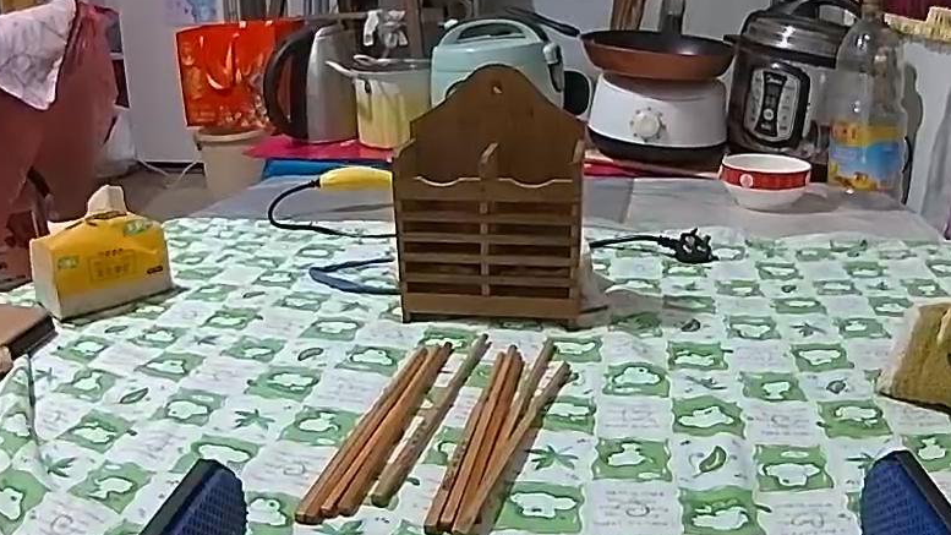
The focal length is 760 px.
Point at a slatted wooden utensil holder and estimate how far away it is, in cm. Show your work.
Location: (490, 170)
Edges: (393, 195), (580, 195)
Size in the image = 580 - 393 = 187 px
Real size ≈ 14.4 cm
Depth = focal length · real size / size in the image = 760 · 14.4 / 187 = 58.5 cm
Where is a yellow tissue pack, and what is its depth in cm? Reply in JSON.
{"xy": [109, 258], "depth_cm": 57.9}
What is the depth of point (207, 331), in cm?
55.7
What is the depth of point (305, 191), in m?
0.961
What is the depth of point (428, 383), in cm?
49.1
